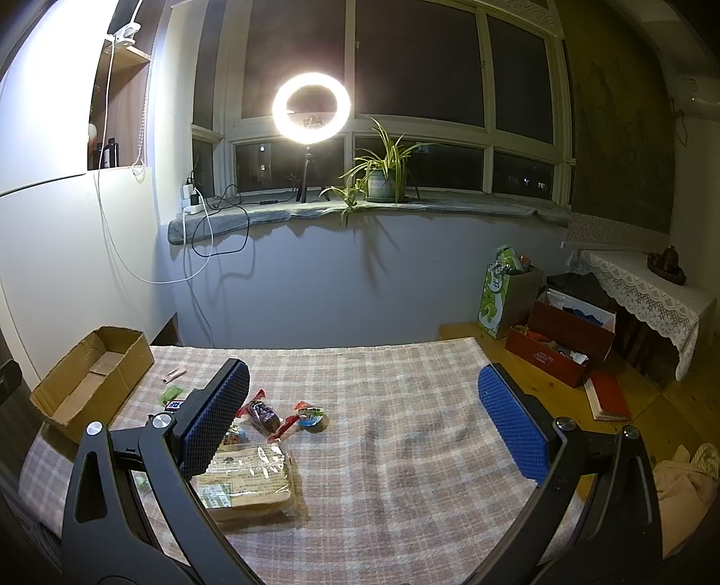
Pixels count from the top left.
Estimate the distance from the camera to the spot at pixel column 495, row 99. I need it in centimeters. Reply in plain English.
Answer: Estimated at 138.4 cm.
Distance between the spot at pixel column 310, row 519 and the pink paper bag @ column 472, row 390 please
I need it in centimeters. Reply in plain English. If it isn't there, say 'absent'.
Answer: absent
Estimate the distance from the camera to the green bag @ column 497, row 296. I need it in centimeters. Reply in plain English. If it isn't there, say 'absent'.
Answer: About 87.3 cm.
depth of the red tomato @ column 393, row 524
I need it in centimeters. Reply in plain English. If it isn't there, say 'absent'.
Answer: absent
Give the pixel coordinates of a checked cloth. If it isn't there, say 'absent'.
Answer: column 404, row 450
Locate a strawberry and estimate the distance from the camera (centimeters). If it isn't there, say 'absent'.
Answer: absent
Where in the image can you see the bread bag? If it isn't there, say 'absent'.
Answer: column 250, row 477
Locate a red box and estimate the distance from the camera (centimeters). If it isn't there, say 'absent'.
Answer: column 558, row 346, 72.7 cm
